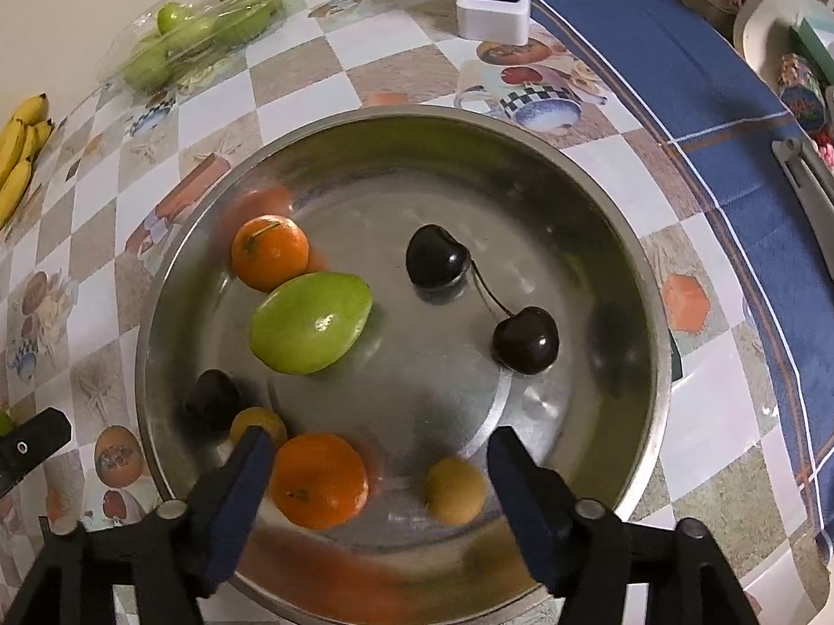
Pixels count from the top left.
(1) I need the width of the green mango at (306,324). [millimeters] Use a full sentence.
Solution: The green mango at (306,324) is roughly 50 millimeters across.
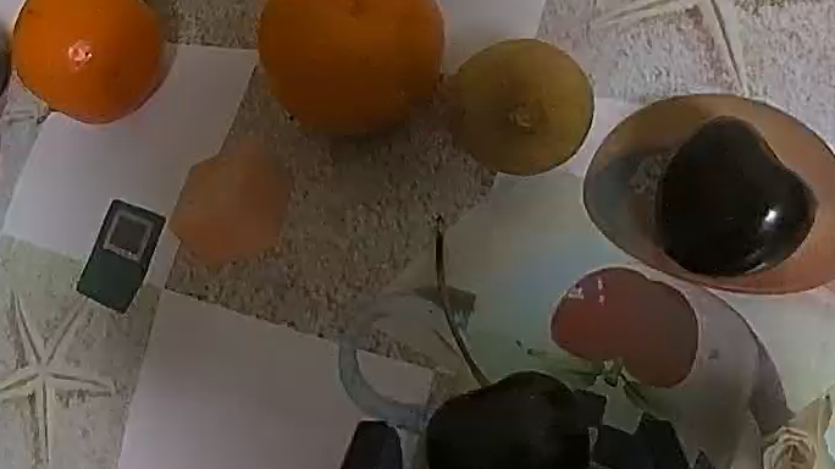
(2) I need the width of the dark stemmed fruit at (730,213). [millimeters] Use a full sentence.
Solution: The dark stemmed fruit at (730,213) is roughly 25 millimeters across.
